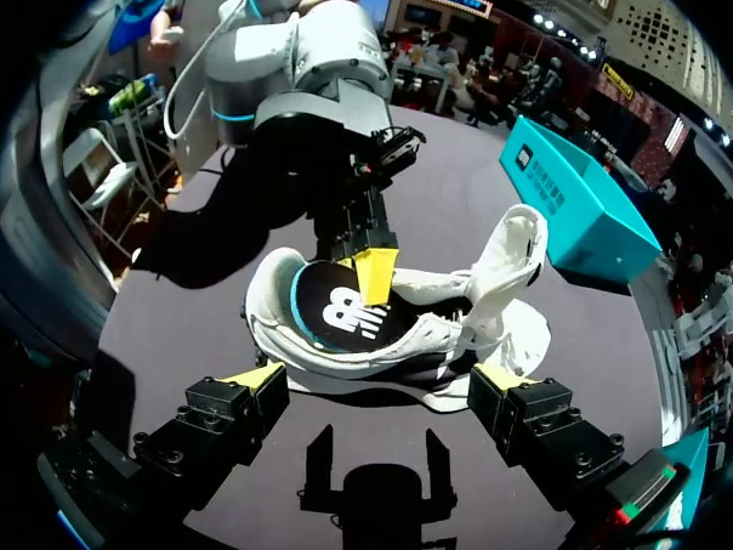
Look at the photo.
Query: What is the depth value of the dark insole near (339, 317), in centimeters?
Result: About 16.0 cm from the camera.
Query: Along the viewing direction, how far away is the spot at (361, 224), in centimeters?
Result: 17.3 cm or so.
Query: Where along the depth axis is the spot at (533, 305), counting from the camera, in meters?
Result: 0.299 m from the camera.
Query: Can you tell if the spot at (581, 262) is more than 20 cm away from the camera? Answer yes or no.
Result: Yes
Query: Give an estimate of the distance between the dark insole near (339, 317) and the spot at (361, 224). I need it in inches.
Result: It comes to 2.5 in.
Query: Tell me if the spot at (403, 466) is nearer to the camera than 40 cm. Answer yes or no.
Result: Yes
